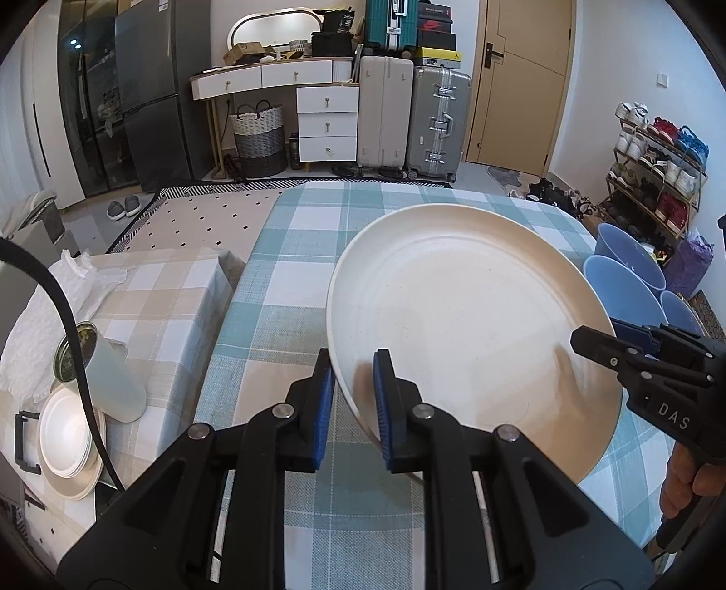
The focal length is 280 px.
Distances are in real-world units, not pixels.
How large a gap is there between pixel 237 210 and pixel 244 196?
0.193 meters

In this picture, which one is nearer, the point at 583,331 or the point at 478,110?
the point at 583,331

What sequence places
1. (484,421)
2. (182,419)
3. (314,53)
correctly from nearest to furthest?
1. (484,421)
2. (182,419)
3. (314,53)

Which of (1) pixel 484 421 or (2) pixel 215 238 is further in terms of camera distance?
(2) pixel 215 238

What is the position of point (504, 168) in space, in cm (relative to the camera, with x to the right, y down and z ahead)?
(158.4, -124.3, 248.5)

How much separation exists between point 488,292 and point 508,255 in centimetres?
4.9

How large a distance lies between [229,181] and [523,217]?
2048 mm

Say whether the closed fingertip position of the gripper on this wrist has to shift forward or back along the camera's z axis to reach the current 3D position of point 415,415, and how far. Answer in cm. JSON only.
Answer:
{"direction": "back", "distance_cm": 5.4}

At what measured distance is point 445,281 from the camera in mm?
192

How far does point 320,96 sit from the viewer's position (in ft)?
5.022

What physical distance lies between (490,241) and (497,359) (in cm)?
10.5

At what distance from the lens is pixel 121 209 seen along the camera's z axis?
1.576 m

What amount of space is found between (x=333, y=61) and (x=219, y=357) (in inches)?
73.65

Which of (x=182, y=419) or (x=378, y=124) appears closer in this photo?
(x=182, y=419)

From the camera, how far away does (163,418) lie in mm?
315

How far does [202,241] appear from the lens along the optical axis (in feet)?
4.468

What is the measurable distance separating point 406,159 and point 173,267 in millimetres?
1820

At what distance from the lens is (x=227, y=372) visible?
0.285 metres

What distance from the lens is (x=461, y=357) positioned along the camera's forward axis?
0.161 m

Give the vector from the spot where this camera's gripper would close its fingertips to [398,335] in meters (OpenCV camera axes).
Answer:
(0.025, -0.005, 0.031)

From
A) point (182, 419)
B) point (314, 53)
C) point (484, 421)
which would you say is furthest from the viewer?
point (314, 53)

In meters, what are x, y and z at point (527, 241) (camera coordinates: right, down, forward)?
(0.151, -0.039, 0.210)

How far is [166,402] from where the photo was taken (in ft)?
1.098

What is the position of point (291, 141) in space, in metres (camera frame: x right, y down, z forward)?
(-0.490, -1.104, 1.902)

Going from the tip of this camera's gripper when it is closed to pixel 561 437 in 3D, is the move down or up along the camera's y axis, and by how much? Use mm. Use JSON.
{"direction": "down", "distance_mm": 67}

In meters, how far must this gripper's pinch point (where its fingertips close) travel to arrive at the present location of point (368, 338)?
0.023

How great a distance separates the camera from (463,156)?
243.0 centimetres
